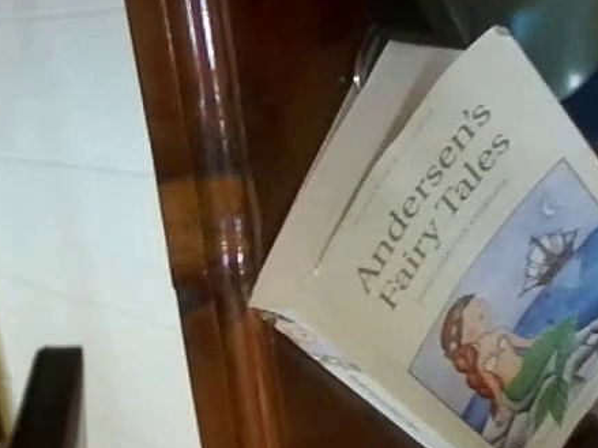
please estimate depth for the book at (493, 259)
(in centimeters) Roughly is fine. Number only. 41
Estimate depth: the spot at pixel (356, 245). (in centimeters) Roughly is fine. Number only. 36
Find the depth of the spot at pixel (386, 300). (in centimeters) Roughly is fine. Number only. 37
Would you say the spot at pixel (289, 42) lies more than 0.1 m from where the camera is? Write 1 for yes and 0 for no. 1
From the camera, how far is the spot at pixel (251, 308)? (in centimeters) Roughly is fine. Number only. 36
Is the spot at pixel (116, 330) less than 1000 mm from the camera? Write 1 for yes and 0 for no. 1
